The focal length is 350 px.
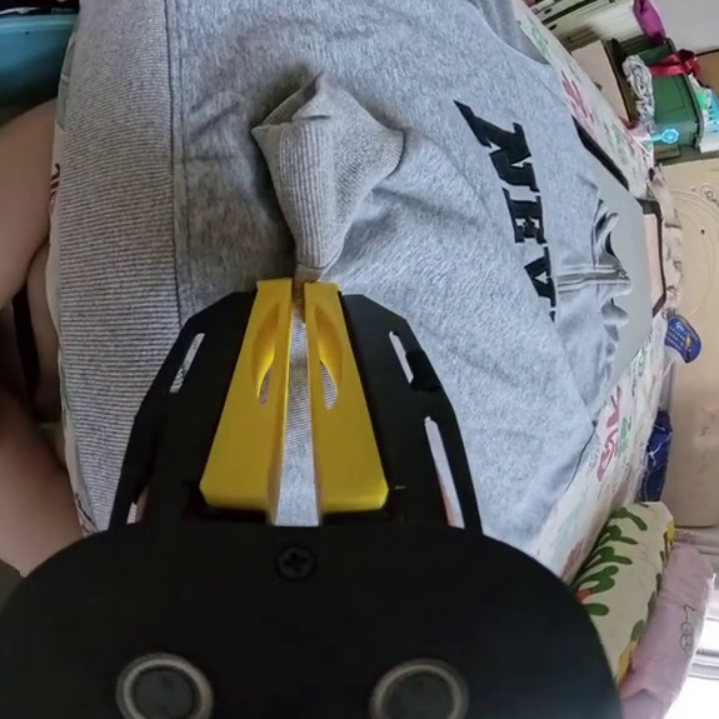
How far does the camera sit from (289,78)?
0.641 ft

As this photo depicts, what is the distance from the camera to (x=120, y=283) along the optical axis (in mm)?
159

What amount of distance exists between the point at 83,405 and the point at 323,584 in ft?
0.627

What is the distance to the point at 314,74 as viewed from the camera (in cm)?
20.8

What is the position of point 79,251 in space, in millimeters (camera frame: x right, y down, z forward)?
(-158, -55, 151)

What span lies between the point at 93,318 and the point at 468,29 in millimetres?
553

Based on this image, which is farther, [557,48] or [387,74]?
[557,48]

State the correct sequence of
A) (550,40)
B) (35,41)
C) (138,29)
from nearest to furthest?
(138,29) < (35,41) < (550,40)

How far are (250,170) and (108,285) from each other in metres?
0.110

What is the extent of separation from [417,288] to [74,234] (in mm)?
247

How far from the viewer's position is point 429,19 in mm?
291

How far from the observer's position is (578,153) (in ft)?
1.905

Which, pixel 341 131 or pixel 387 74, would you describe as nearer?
pixel 341 131

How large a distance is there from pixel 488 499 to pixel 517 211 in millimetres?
348

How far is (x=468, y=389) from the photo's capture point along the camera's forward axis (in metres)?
0.338

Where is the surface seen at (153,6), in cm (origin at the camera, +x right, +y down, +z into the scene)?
(-13.4, -23.8, 13.0)

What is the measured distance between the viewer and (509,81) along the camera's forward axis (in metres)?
0.401

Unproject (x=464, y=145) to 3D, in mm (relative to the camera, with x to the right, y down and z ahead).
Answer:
(120, -217, 321)

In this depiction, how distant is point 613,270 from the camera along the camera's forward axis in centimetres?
64.1

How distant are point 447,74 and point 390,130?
0.188m

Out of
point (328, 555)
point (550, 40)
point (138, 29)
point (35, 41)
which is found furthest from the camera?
point (550, 40)

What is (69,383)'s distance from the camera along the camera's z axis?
0.528 ft

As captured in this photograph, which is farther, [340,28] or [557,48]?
[557,48]
